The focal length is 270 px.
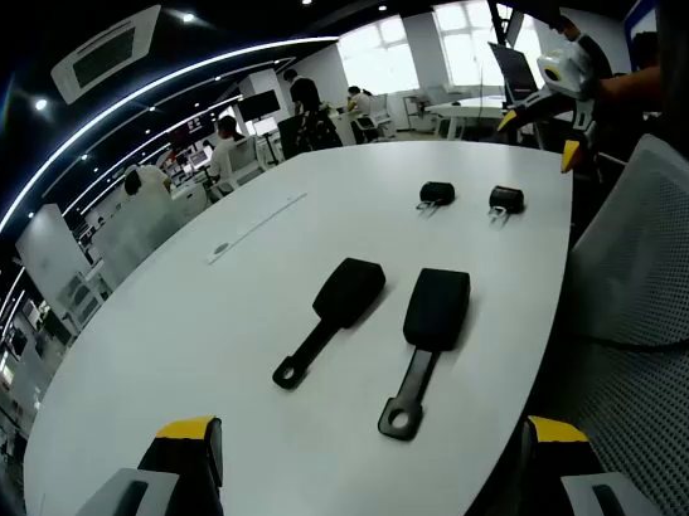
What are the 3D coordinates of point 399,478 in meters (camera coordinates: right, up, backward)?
(0.034, -0.145, -0.129)

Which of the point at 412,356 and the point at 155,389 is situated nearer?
the point at 412,356

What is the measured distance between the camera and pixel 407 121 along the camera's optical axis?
384.9 cm

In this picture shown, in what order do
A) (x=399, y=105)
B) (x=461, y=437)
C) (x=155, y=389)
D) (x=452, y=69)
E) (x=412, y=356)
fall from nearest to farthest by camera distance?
(x=461, y=437)
(x=412, y=356)
(x=155, y=389)
(x=452, y=69)
(x=399, y=105)

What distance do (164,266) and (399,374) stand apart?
2.245ft

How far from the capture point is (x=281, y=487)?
0.469 ft

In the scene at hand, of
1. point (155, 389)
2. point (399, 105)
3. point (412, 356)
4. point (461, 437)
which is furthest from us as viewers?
point (399, 105)

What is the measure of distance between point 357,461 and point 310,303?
0.179 meters

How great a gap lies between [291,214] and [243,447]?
424mm

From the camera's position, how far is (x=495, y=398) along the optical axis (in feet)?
0.492

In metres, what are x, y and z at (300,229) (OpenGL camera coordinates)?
(-0.075, 0.049, -0.452)

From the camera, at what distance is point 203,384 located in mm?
249

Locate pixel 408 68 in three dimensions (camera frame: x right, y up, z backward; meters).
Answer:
(0.942, 3.162, -3.494)

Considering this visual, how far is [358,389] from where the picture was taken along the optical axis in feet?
0.643

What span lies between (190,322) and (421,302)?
33.6 centimetres

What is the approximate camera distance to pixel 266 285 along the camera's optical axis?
13.97 inches

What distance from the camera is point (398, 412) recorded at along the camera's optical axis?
168mm

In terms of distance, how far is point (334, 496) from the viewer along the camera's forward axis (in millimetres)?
130

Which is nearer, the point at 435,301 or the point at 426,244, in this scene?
the point at 435,301

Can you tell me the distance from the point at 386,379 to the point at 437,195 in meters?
0.285

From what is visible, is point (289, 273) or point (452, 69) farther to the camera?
point (452, 69)

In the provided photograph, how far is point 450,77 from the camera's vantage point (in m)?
3.191

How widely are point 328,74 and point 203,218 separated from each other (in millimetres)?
4929
